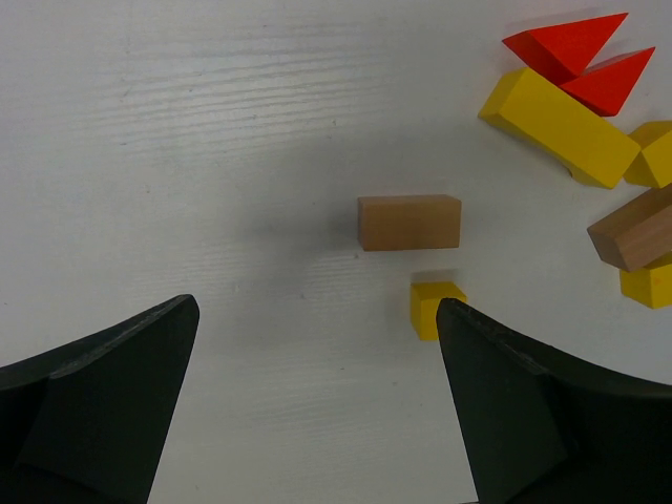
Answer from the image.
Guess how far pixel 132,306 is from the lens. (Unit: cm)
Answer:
23.5 cm
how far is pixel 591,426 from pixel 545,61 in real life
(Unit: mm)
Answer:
191 mm
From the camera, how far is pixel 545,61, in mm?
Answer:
195 mm
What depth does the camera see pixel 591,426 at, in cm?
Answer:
6.1 cm
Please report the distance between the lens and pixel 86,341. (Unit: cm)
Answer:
9.9 cm
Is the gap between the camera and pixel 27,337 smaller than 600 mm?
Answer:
yes
